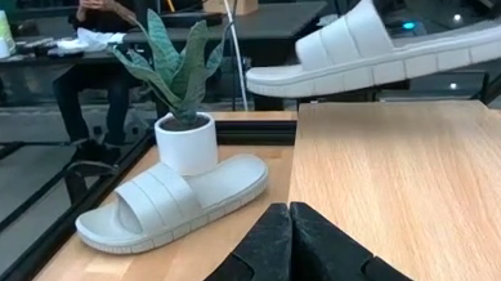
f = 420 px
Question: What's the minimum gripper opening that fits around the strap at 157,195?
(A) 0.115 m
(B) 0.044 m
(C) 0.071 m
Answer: C

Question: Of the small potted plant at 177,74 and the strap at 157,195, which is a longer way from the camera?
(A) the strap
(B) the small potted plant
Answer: B

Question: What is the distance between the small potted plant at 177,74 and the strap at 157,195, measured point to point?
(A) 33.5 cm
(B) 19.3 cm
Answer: B

